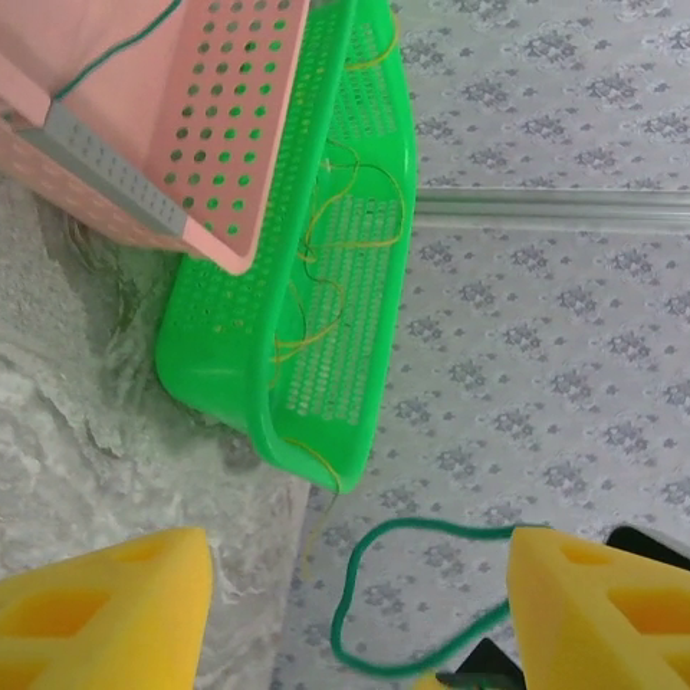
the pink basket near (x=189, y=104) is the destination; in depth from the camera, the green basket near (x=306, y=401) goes closer
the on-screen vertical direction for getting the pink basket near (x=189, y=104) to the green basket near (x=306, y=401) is down
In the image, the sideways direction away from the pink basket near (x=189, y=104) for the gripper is right.
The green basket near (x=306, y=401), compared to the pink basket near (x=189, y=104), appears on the right side in the image.
